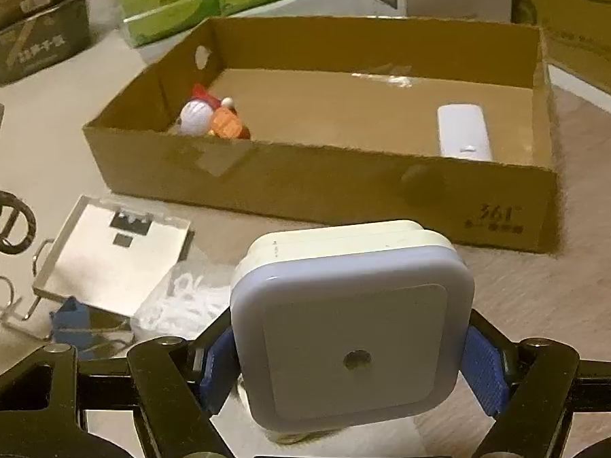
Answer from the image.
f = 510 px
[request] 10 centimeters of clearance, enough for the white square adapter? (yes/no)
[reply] Yes.
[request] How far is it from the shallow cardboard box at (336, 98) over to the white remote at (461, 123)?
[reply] 12.2 centimeters or so.
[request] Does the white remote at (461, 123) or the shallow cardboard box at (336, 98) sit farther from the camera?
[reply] The shallow cardboard box sits farther back.
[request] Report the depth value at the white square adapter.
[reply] 10.7 centimeters from the camera.
